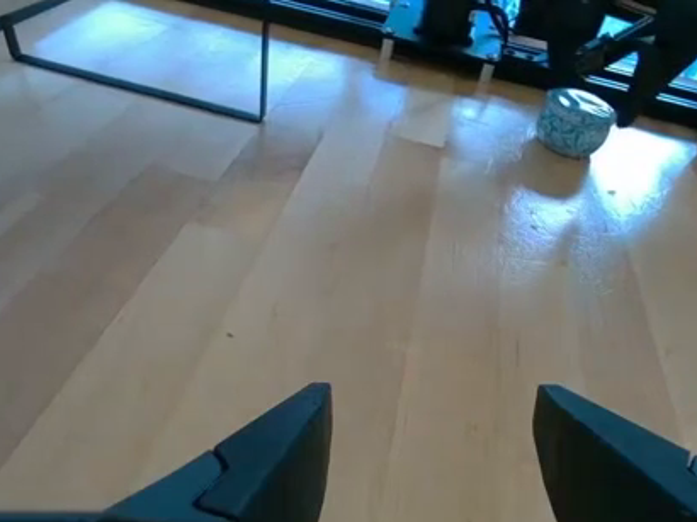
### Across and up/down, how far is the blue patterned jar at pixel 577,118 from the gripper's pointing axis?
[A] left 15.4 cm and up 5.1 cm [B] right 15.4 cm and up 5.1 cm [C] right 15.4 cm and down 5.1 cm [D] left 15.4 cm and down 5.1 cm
B

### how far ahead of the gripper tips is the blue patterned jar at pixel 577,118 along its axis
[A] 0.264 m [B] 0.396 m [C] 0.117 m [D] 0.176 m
B

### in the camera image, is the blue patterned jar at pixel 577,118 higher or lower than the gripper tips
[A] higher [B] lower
A

